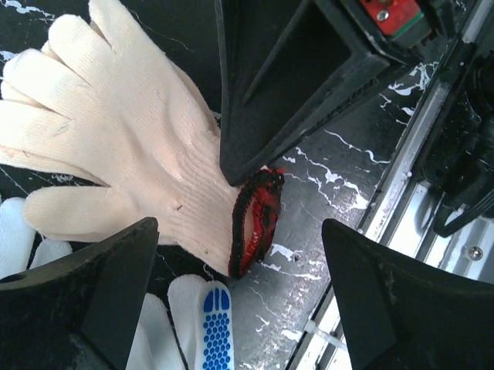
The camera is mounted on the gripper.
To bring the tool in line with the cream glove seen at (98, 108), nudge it left.
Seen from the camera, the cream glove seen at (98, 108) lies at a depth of 19.6 cm.
